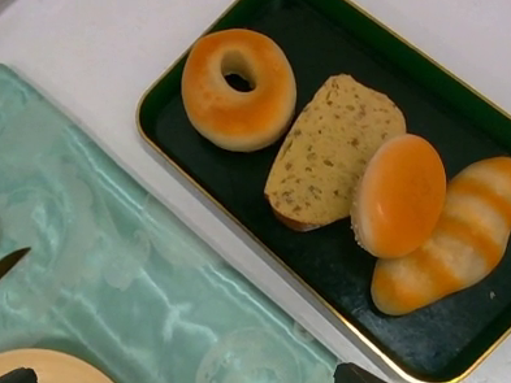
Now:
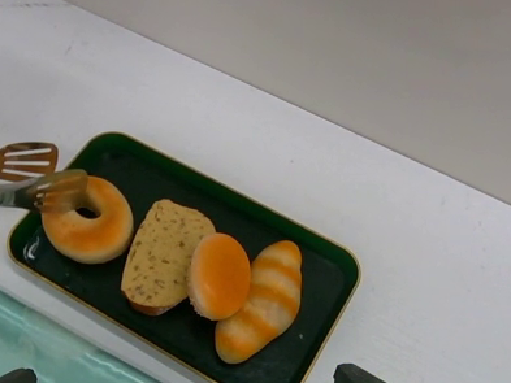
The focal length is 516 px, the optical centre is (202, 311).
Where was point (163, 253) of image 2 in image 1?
[327, 151]
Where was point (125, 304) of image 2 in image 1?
[266, 211]
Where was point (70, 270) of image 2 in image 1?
[206, 156]
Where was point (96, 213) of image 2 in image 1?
[250, 84]
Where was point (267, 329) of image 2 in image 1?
[448, 279]
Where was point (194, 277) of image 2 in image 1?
[365, 194]
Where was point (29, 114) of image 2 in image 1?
out of view
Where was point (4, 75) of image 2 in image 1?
out of view
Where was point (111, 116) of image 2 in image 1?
out of view
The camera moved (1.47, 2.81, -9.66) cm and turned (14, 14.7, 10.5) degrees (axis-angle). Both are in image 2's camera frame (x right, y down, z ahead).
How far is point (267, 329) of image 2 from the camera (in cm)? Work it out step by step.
Match in image 1: (448, 279)
Lens distortion: small
Corrected for the turn = (448, 279) rotated by (-14, -14.7, -10.5) degrees = (304, 374)
Shift in y = 374 - 329 = 45 px
Pixels from centre = 374 - 311 = 63 px
Depth = (focal length * move down - pixels from centre * move ahead) / shift = (516 * 2.81 - 63 * (-9.66)) / 45 = (1449.96 - (-608.58)) / 45 = 2058.54 / 45 = 45.7 cm
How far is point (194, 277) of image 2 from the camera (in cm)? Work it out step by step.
Match in image 1: (365, 194)
Lens distortion: small
Corrected for the turn = (365, 194) rotated by (-14, -14.7, -10.5) degrees = (214, 310)
Shift in y = 310 - 277 = 33 px
Pixels from centre = 310 - 311 = -1 px
Depth = (focal length * move down - pixels from centre * move ahead) / shift = (516 * 2.81 - (-1) * (-9.66)) / 33 = (1449.96 - 9.66) / 33 = 1440.3 / 33 = 43.6 cm
